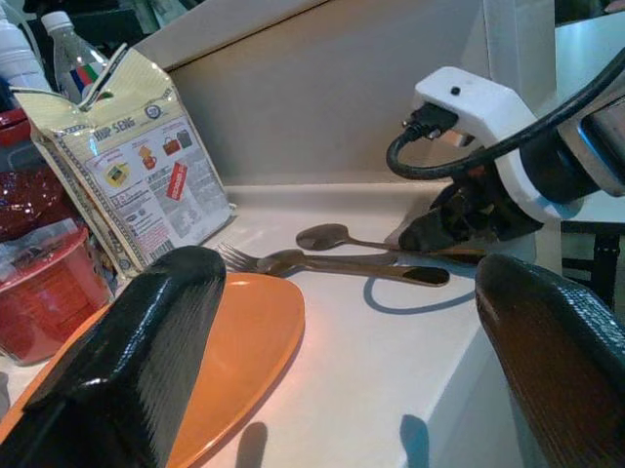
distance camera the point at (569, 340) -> The point at (569, 340) has a depth from the camera of 2.6 in.
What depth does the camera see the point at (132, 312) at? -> In this image, the depth of the point at (132, 312) is roughly 2.6 in.
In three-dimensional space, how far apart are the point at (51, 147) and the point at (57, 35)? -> The real-world distance between the point at (51, 147) and the point at (57, 35) is approximately 6.7 in.
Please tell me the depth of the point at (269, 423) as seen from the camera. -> The point at (269, 423) lies at roughly 9.0 in from the camera.
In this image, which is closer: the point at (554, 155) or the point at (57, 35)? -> Of the point at (57, 35) and the point at (554, 155), the one nearer the lens is the point at (554, 155).
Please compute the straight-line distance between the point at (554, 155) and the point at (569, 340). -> The vector from the point at (554, 155) to the point at (569, 340) has a length of 6.8 in.
